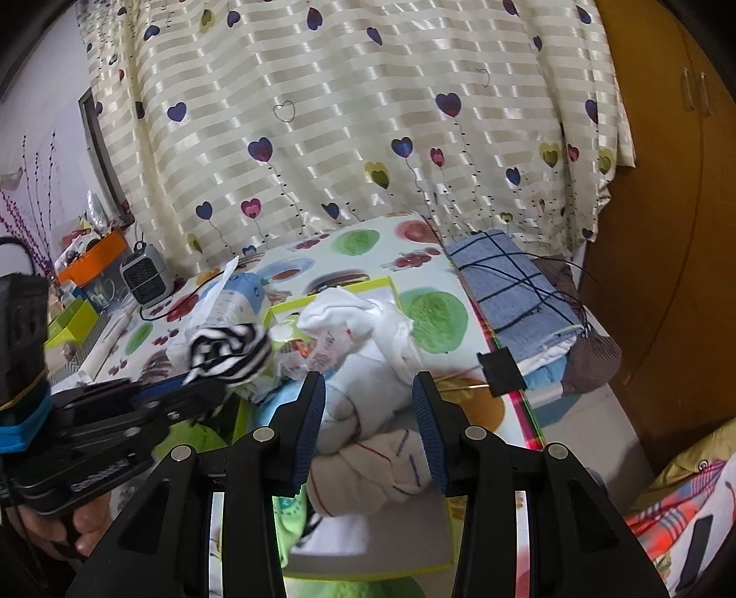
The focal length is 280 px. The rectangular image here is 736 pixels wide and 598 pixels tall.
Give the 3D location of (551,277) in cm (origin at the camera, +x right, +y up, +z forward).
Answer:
(44.3, 7.4, 56.9)

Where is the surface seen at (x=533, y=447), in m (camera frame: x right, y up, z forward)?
(0.123, -0.102, 0.163)

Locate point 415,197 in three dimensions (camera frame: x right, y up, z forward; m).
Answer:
(0.116, 0.262, 0.626)

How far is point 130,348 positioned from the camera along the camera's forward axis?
0.42m

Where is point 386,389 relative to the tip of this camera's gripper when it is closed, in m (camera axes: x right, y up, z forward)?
(0.013, -0.019, 0.060)

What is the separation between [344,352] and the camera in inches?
8.21

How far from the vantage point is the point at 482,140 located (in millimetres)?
556

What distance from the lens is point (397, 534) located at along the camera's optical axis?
141 millimetres

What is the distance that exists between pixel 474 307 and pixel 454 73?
0.57 meters

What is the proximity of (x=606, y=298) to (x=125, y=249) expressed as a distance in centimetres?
158.1

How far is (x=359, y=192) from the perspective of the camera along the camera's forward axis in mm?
639

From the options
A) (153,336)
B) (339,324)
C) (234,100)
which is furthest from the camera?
(234,100)

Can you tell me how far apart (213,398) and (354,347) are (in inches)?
4.40

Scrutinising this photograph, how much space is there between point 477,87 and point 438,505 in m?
0.75

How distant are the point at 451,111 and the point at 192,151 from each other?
620 millimetres

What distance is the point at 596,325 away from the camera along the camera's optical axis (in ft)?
1.89

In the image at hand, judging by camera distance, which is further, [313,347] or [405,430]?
[313,347]

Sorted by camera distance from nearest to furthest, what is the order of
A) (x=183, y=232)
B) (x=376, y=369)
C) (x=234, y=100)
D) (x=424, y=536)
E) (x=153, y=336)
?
(x=424, y=536) → (x=376, y=369) → (x=153, y=336) → (x=234, y=100) → (x=183, y=232)

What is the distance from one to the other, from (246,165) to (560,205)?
34.10 inches

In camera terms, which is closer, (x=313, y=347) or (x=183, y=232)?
(x=313, y=347)

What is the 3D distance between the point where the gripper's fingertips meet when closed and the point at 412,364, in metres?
0.07

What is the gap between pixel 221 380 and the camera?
143mm

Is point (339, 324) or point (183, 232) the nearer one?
point (339, 324)

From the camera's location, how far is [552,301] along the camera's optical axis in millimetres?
504

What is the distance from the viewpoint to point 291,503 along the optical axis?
0.14 m

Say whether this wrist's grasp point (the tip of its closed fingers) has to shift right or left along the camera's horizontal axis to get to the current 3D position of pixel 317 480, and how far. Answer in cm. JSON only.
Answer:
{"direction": "left", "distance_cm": 2.9}

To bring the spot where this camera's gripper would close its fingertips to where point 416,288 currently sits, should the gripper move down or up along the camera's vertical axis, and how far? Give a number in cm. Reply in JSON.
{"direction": "up", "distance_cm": 6.1}
